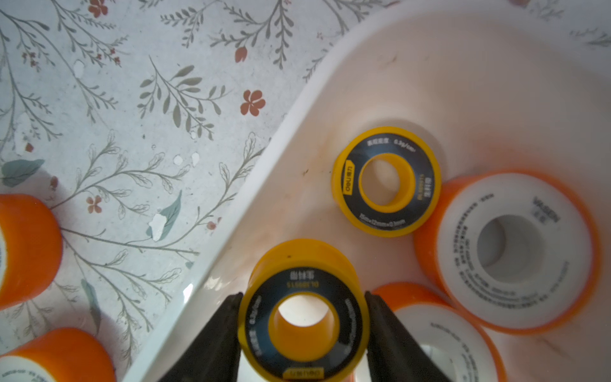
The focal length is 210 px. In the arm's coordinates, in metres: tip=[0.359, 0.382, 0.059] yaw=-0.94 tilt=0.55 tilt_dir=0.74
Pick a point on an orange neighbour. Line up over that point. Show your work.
Orange neighbour: pixel (439, 330)
Where the gripper would land: (308, 278)
Gap right in the picture ≈ 0.066 m
Gap up in the picture ≈ -0.013 m
Picture right, in the arm's axes = (cos(yaw), sin(yaw)) = (cos(-0.94), sin(-0.94)) = (0.590, -0.808)
Picture up, in the arm's axes = (-sin(yaw), cos(yaw)) = (0.808, 0.590)
Move = gap right × picture right + gap up × picture up = 0.066 × (0.590, -0.808) + (-0.013) × (0.808, 0.590) = (0.028, -0.061) m
Goal = tip + move = (0.359, 0.382) + (0.028, -0.061) = (0.387, 0.321) m
Length of the move = √(0.028² + (-0.061)²) = 0.067 m
Lined up before moving (within 0.02 m)? 0.067 ≥ 0.02, so no
